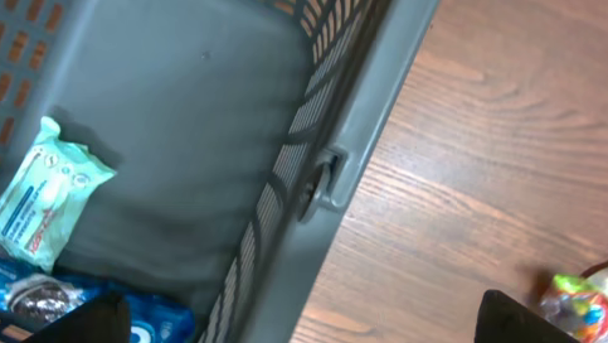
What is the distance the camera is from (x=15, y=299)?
1.104ft

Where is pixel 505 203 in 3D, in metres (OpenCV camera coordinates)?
(0.208, 0.033, 0.424)

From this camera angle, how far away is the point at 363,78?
0.438 feet

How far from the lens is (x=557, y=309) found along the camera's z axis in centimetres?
37.8

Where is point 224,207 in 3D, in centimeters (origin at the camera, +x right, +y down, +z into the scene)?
(-7.4, 3.4, 38.2)

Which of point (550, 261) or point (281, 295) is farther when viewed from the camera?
point (550, 261)

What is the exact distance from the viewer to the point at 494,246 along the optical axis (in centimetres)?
42.4

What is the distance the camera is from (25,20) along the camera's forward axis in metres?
0.325

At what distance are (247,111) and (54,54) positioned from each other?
0.601 feet

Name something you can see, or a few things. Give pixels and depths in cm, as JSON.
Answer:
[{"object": "basket", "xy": [371, 78], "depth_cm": 13.3}, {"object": "blue wrapper", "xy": [155, 325], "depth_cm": 35.0}, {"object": "pale green wipes pack", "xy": [40, 198], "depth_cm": 34.4}]

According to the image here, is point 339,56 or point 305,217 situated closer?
point 305,217

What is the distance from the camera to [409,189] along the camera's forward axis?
42.0cm

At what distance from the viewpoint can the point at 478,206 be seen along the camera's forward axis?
1.388ft

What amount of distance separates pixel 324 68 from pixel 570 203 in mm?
324

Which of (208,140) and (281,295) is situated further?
(208,140)

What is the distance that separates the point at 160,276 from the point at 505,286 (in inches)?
13.62

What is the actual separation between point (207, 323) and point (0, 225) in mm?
199

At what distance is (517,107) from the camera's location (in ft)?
1.392
